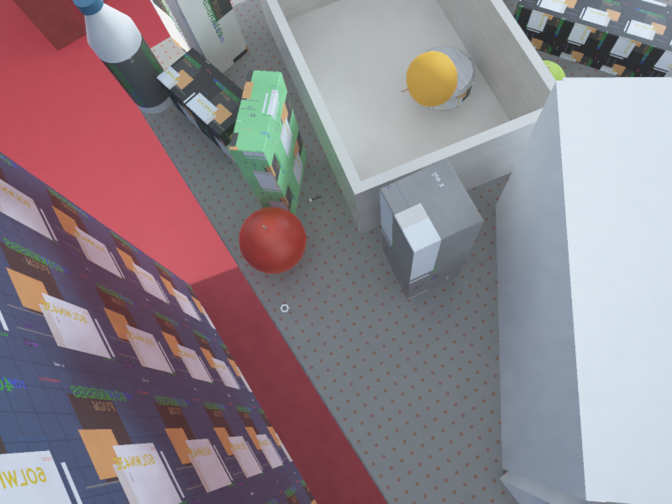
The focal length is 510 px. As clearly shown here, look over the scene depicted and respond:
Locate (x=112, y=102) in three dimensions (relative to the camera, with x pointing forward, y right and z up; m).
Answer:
(1.829, -0.797, 0.536)

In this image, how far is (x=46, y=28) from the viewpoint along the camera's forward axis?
6.017 ft

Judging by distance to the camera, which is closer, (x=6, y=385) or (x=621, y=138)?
(x=621, y=138)

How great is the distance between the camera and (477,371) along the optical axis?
0.599 meters

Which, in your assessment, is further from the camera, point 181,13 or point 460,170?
point 181,13

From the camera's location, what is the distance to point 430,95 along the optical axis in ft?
2.067

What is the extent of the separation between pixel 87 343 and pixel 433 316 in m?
0.453

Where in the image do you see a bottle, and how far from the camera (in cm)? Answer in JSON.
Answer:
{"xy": [124, 55], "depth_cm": 64.8}

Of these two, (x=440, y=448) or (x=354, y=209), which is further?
(x=354, y=209)

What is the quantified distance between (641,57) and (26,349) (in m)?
0.810

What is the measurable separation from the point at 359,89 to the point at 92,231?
0.605m

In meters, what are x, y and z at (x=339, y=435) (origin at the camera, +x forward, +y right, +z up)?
(1.394, 0.010, -0.500)

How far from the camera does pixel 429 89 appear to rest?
0.625m

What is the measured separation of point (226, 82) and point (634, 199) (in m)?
0.508

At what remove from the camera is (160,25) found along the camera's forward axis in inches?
75.59

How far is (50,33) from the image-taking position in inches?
73.12

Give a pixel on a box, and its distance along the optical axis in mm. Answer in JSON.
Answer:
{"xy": [269, 141], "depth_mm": 531}

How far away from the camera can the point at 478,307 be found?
623mm

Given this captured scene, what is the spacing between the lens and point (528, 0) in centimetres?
68.0
